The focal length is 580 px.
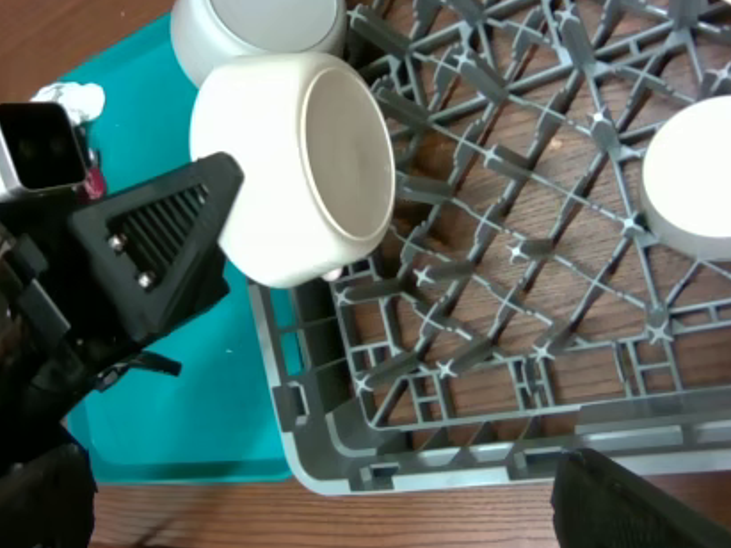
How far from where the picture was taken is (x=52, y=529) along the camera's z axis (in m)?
0.079

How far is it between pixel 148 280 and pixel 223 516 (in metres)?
0.345

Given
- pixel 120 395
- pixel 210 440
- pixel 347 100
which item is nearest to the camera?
pixel 347 100

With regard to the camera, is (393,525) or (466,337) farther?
(393,525)

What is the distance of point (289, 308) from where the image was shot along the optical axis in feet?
1.297

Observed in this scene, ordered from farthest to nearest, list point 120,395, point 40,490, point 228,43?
point 120,395, point 228,43, point 40,490

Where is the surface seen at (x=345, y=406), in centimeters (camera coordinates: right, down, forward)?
(-1.5, 9.4, 41.1)

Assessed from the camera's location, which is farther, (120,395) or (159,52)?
(120,395)

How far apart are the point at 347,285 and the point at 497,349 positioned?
0.113 metres

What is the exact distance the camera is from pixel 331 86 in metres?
0.254

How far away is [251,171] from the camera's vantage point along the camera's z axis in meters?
0.239

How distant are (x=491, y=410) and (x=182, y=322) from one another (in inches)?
8.89

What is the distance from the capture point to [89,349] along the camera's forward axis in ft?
0.787

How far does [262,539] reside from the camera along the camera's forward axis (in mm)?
493

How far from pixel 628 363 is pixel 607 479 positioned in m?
0.302

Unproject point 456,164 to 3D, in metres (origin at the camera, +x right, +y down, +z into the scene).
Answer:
(0.060, -0.074, 0.393)

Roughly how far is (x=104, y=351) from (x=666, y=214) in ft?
0.814

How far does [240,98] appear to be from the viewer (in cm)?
24.2

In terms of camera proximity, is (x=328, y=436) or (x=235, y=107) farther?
(x=328, y=436)

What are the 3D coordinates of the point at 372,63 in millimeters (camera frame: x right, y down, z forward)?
(5, -151, 412)

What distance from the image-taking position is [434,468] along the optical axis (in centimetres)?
32.4

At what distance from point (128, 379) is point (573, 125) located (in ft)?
1.490

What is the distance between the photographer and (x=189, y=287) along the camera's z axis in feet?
0.812
